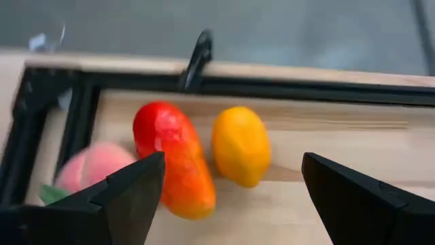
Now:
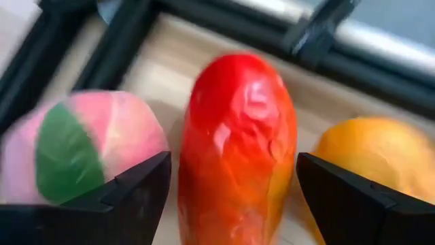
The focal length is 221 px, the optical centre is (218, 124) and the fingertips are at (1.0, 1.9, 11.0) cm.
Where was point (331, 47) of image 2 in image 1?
[203, 81]
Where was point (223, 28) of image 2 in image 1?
[142, 88]
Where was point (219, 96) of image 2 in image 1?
[148, 127]
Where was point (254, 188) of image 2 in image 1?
[183, 157]
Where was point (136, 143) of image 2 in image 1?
[115, 164]
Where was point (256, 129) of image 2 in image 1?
[171, 133]
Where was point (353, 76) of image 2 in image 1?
[221, 90]
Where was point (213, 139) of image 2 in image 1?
[155, 147]
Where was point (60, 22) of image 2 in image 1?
[33, 121]
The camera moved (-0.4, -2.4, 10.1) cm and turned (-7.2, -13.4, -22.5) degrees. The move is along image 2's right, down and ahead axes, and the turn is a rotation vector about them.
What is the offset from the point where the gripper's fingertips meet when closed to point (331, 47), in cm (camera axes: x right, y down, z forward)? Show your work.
In image 1: (203, 81)
Lens distortion: small
Corrected for the turn = (203, 81) rotated by (7.2, 13.4, 22.5) degrees = (279, 58)
Shift in x = 279 - 331 = -52 px
Pixels from centre = 279 - 218 = 61 px
Depth = (focal length × move right - pixels from centre × move ahead) / shift = (221 × (-0.4) - 61 × 10.1) / (-52) = (-88.4 - 616.1) / (-52) = -704.5 / (-52) = 13.5 cm
Right of the camera = (x - centre x) × depth / focal length = (331 - 218) × 13.5 / 221 = 6.9 cm
Down from the camera = (y - centre y) × depth / focal length = (47 - 124) × 13.5 / 221 = -4.7 cm
From the fingertips = (right, down, depth) - fingertips = (6.9, -4.7, 13.5) - (1.0, 1.9, 11.0) = (5.9, -6.6, 2.5) cm
Between the fingers? no
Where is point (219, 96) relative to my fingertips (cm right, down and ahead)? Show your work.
In image 1: (148, 127)
Lens distortion: small
Corrected for the turn = (148, 127) rotated by (7.2, 13.4, 22.5) degrees = (209, 84)
Shift in y = 84 - 96 = -12 px
Pixels from centre = 84 - 124 = -40 px
Depth = (focal length × move down - pixels from centre × move ahead) / shift = (221 × (-2.4) - (-40) × 10.1) / (-12) = (-530.4 - (-404)) / (-12) = -126.4 / (-12) = 10.5 cm
Right of the camera = (x - centre x) × depth / focal length = (219 - 218) × 10.5 / 221 = 0.0 cm
Down from the camera = (y - centre y) × depth / focal length = (96 - 124) × 10.5 / 221 = -1.3 cm
From the fingertips = (right, down, depth) - fingertips = (0.0, -1.3, 10.5) - (1.0, 1.9, 11.0) = (-1.0, -3.2, -0.5) cm
Between the fingers? no
